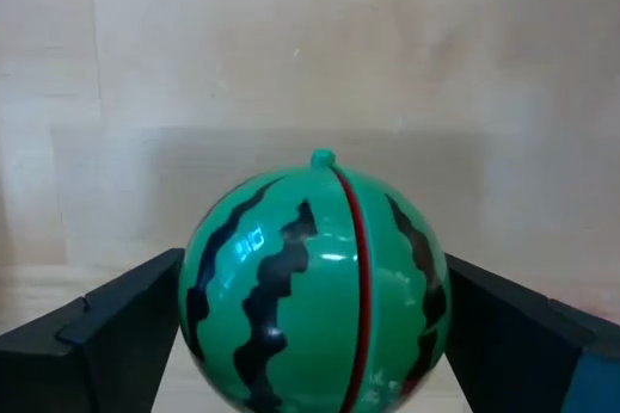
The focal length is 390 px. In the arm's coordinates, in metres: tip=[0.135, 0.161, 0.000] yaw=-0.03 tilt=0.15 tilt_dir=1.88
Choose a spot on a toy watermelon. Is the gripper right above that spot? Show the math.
Toy watermelon: pixel (315, 287)
Spot straight below the gripper: (312, 269)
Error right in the image: about -0.001 m
Error up in the image: about 0.012 m, after correcting for the viewing angle (in raw pixels, the point is below the landing spot)
Image right, in the arm's axes = (cos(yaw), sin(yaw)) = (cos(-0.03), sin(-0.03)) = (1.000, -0.030)
Image up, in the arm's axes = (-sin(yaw), cos(yaw)) = (0.030, 1.000)
Move = error right * image right + error up * image up = -0.001 * (1.000, -0.030) + 0.012 * (0.030, 1.000) = (-0.001, 0.012) m
Target = tip + move = (0.135, 0.161) + (-0.001, 0.012) = (0.134, 0.173) m
Distance to move = sqrt((-0.001)^2 + 0.012^2) = 0.012 m
Lined up (within 0.02 m)? 0.012 < 0.02, so yes
